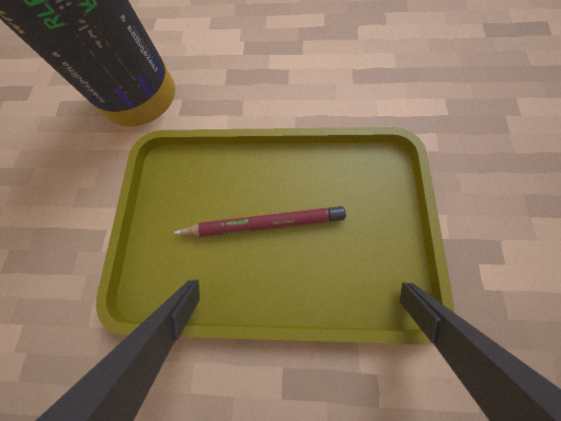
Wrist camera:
depth to pixel (384, 116): 6.4 inches
viewer distance to the pen located at (266, 222): 5.3 inches
pixel (396, 293) depth: 5.0 inches
closest to lens, pixel (262, 154) or the tray located at (277, 261): the tray located at (277, 261)
direct distance pixel (190, 252)–the tray located at (277, 261): 1.9 inches
estimated depth of pixel (332, 59): 7.0 inches
d(the pen located at (266, 222), pixel (332, 59)): 5.1 inches
